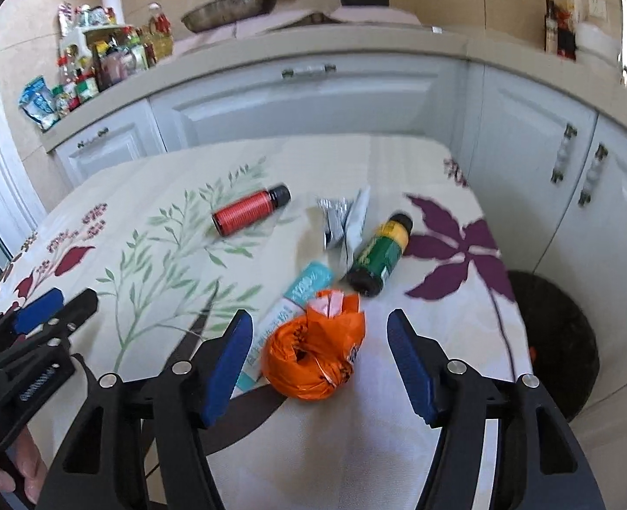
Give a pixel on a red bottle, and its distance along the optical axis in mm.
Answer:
(250, 209), 220 mm

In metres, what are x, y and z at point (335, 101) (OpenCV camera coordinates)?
(0.049, -0.358, 0.552)

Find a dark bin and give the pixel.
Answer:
(558,341)

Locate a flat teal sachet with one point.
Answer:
[293, 311]

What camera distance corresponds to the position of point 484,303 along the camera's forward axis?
0.476 feet

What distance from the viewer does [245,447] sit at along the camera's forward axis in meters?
0.106

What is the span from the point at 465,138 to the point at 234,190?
2.180 feet

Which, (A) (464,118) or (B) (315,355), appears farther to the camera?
(A) (464,118)

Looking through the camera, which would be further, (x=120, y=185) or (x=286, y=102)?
(x=286, y=102)

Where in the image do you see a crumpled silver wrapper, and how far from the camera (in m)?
(335, 219), 0.189 m

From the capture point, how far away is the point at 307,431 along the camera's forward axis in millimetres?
111

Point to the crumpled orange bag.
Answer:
[313,352]

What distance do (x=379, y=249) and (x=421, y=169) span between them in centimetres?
16.3

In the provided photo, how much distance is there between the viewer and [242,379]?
0.442 feet

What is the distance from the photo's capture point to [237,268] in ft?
0.643

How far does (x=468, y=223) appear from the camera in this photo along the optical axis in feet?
0.660

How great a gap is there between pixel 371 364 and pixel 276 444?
0.066m

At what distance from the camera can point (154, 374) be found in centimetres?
13.8

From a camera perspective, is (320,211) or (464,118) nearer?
(320,211)

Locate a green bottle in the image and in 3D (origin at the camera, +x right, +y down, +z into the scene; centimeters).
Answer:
(378, 254), at (3.9, 0.0, 15.9)

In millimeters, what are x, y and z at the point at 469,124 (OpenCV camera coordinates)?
(422, -352, 574)

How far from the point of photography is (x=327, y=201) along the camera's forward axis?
22.4 cm

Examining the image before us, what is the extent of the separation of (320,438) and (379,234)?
12.8 centimetres
